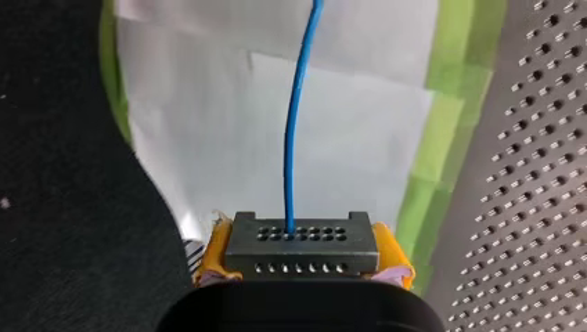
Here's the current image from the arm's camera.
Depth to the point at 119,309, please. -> ~52.6 centimetres.
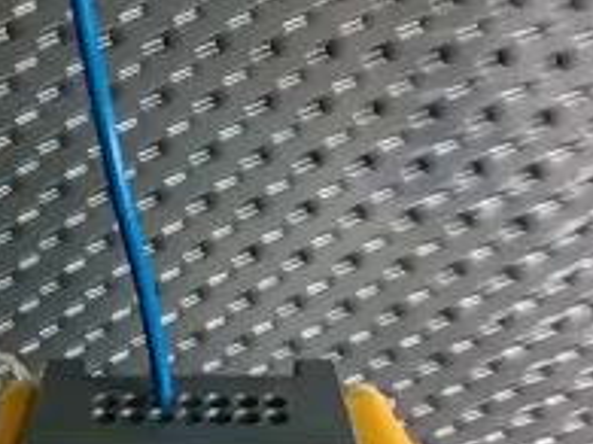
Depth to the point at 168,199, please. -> ~36.3 centimetres.
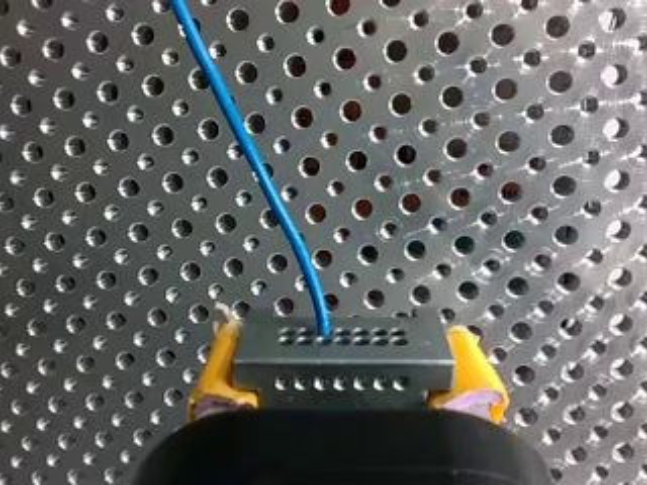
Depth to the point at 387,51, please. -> ~24.2 centimetres.
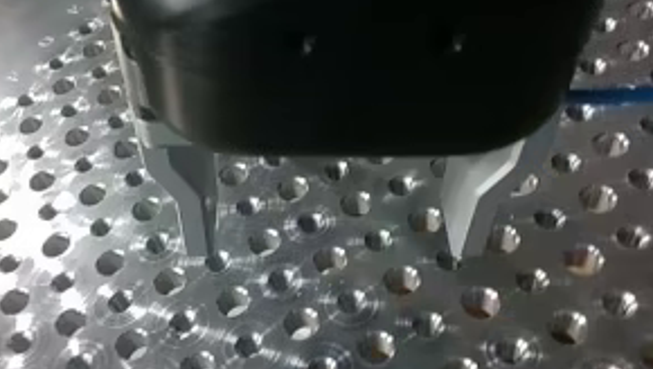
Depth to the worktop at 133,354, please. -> ~17.5 centimetres.
